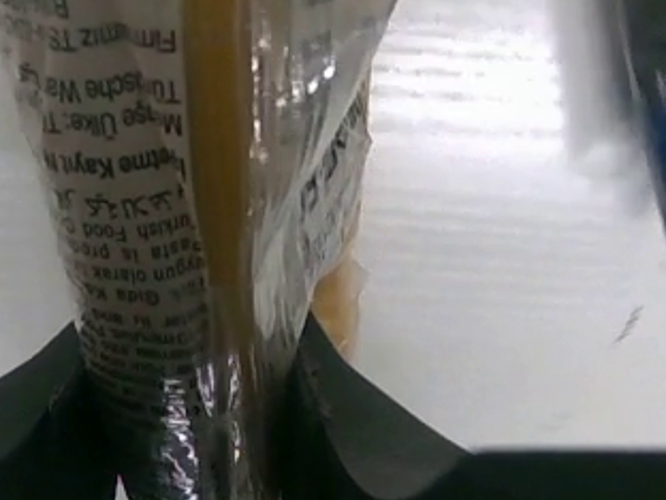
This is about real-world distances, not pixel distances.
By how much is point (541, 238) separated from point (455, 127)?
0.044 meters

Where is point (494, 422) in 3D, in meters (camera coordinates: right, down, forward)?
(0.046, 0.050, 0.253)

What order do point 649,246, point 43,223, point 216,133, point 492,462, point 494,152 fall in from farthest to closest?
point 649,246, point 494,152, point 43,223, point 216,133, point 492,462

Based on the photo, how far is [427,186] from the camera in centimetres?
19.4

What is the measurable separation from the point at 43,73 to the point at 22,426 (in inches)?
1.41

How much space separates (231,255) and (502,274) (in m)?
0.140

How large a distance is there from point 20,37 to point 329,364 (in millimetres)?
57

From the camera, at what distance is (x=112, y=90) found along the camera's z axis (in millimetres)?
73

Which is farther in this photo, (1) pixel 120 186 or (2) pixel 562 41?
(2) pixel 562 41

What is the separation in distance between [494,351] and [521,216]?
45mm

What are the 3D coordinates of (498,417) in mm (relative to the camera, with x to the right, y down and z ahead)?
(47, 48, 253)

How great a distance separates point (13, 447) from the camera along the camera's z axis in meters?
0.075

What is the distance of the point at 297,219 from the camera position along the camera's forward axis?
0.327 feet

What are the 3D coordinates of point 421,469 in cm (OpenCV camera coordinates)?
(0.7, 1.9, 7.5)

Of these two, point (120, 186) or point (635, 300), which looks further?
point (635, 300)

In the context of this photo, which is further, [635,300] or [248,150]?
[635,300]

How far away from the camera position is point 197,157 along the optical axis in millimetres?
80

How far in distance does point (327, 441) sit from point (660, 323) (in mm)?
185

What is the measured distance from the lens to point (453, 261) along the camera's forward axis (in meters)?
0.210

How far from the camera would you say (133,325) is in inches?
3.58

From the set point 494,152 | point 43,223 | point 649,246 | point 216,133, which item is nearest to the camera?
point 216,133

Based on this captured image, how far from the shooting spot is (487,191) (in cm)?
19.9

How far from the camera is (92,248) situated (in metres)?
0.084
